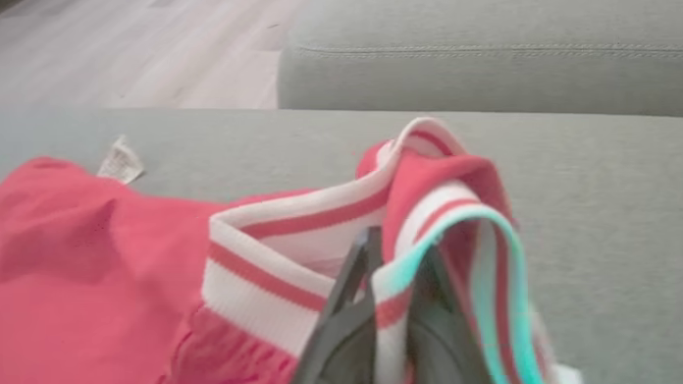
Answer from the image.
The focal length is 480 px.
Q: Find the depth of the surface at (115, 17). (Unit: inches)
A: It's roughly 70.2 inches from the lens.
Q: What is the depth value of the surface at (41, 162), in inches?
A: 14.0 inches from the camera.
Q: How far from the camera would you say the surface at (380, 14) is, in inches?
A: 21.2 inches from the camera.
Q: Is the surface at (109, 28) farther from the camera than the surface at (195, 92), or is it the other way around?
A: The surface at (109, 28) is the farther one.
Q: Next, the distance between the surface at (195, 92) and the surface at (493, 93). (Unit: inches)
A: Somewhere around 36.6 inches.
